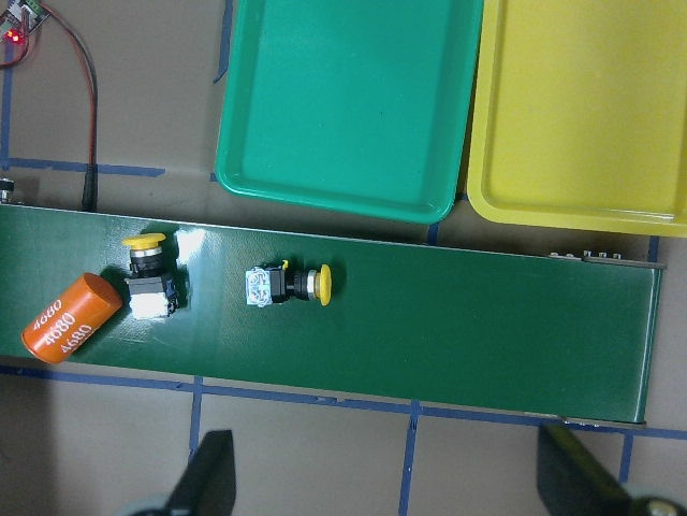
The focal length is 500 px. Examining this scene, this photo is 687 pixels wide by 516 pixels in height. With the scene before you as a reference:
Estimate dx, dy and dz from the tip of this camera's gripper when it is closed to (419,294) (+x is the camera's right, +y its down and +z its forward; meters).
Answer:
(0.059, -0.023, 0.318)

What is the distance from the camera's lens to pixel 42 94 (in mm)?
556

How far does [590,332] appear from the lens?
1.554ft

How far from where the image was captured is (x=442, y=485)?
55.7cm

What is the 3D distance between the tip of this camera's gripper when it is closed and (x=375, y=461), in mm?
434

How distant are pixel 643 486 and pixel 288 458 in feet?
1.30

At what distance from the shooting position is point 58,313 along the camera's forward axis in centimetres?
46.7

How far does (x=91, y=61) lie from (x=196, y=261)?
0.27 m

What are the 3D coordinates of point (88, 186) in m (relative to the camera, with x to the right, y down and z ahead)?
(-0.287, -0.080, 0.556)

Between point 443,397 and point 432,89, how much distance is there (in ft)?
1.05

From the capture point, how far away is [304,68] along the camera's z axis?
1.772ft

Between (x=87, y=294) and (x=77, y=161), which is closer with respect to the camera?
(x=87, y=294)

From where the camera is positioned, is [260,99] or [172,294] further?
[260,99]

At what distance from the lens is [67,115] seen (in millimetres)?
556

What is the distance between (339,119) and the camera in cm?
54.1

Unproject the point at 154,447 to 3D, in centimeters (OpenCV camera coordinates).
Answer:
(-21.9, 21.6, 57.0)

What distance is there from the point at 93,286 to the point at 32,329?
7.3 centimetres

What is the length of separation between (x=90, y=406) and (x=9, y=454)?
0.12m

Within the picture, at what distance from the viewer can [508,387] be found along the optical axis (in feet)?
1.57

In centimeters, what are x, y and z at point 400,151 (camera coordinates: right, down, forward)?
(6.0, -11.6, 54.0)

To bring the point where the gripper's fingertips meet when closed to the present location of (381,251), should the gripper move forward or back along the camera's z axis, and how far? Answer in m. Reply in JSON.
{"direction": "forward", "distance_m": 0.318}

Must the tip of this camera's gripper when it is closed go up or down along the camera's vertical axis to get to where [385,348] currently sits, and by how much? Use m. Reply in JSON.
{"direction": "down", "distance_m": 0.030}

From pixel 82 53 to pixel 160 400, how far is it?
0.40 metres

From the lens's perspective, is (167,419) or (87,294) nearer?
(87,294)

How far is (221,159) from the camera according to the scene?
0.53m
